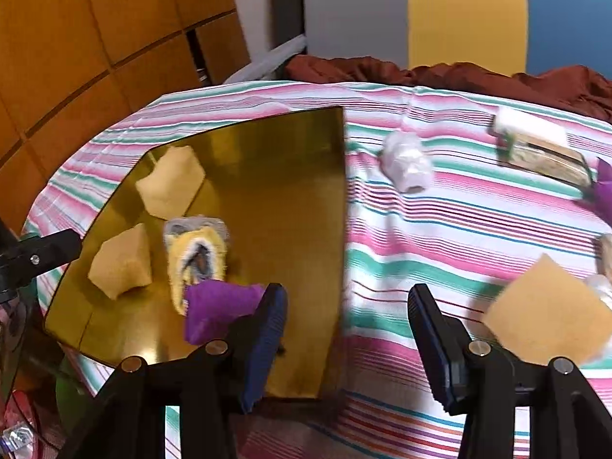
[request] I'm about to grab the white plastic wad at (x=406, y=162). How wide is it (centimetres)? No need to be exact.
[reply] The white plastic wad at (x=406, y=162): about 4 centimetres.
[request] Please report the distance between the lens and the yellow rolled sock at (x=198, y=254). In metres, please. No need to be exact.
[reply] The camera is 0.19 metres from the yellow rolled sock at (x=198, y=254).
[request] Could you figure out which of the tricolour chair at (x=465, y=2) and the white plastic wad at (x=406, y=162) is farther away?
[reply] The more distant is the tricolour chair.
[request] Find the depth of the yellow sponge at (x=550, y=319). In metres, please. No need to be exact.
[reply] 0.13 metres.
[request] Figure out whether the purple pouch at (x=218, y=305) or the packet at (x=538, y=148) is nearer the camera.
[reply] The purple pouch is in front.
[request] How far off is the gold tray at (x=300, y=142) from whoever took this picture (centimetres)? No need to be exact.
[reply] 34 centimetres from the camera.
